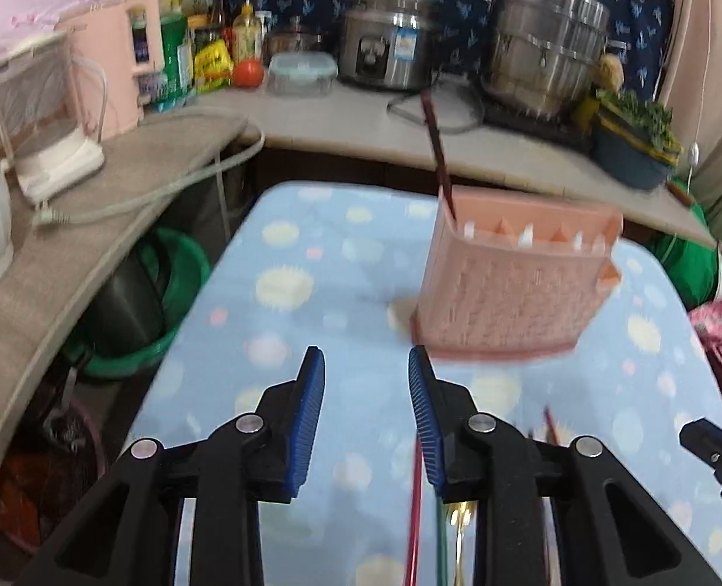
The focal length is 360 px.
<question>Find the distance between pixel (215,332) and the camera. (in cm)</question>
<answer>33.1cm.</answer>
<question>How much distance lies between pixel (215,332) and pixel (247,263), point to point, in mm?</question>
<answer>102mm.</answer>
